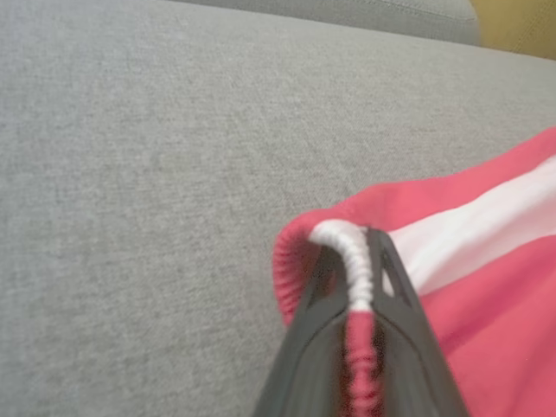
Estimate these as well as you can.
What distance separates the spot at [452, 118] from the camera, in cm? 22.3cm
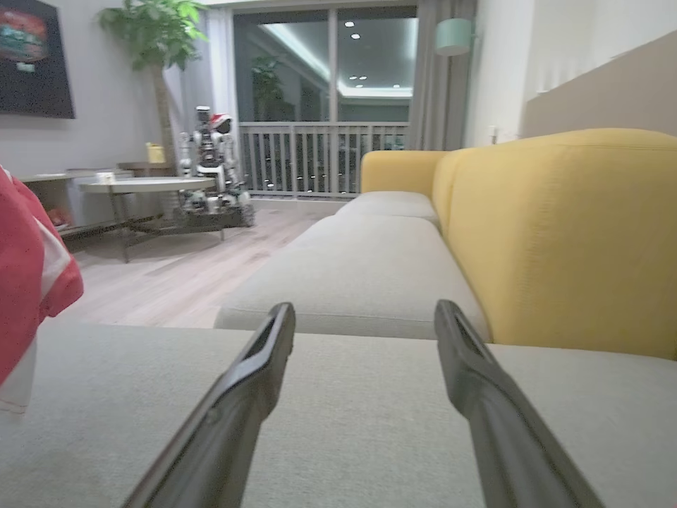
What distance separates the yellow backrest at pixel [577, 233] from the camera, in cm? 53.0cm
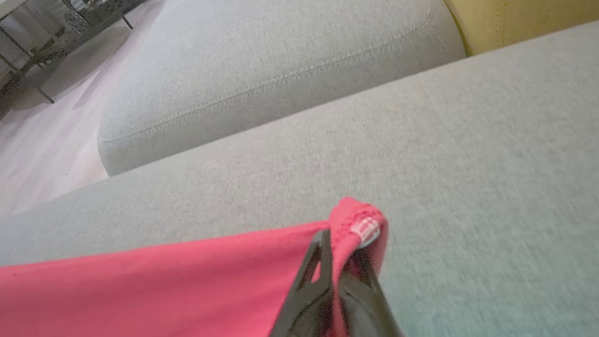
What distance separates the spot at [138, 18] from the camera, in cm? 243.5cm
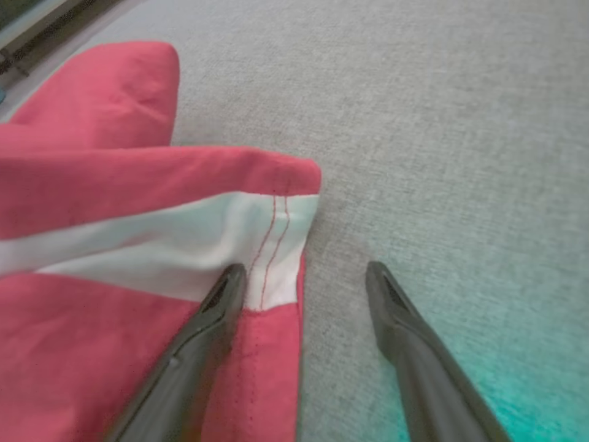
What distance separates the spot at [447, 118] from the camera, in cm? 12.6cm
